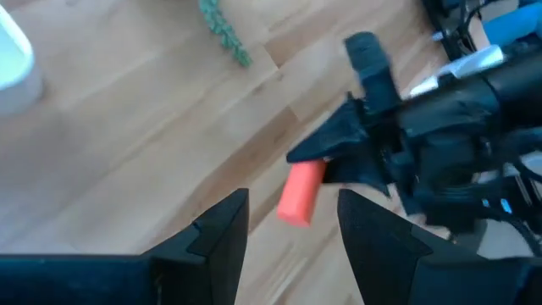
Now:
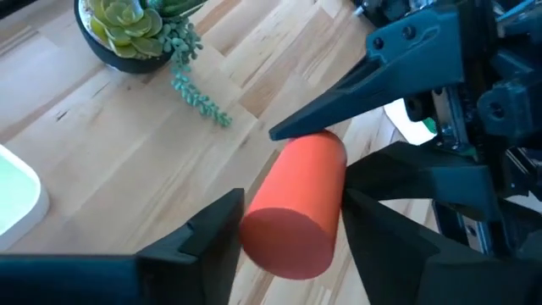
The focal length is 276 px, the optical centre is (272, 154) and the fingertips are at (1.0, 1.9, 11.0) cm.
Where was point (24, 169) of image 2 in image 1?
[18, 37]
